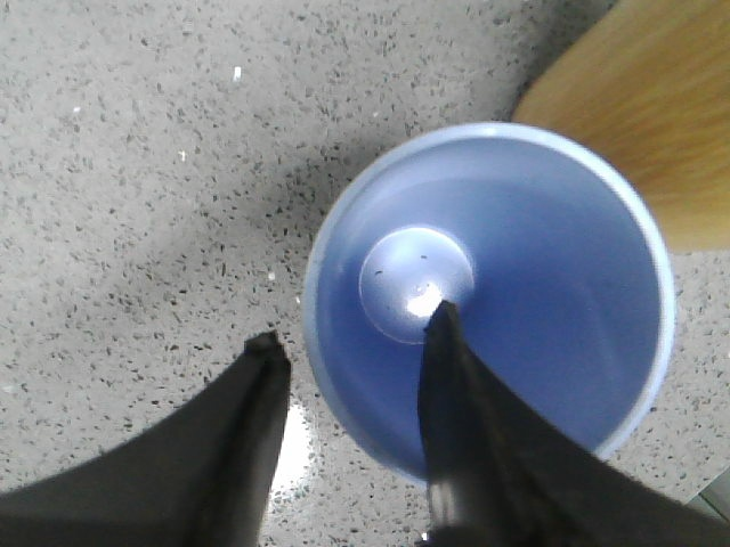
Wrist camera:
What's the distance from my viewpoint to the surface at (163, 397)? Approximately 0.215 m.
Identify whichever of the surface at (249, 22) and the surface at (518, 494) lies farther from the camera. The surface at (249, 22).
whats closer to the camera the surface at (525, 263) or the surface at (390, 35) The surface at (525, 263).
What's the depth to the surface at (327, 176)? Approximately 0.221 m.
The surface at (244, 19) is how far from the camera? Approximately 0.221 m.
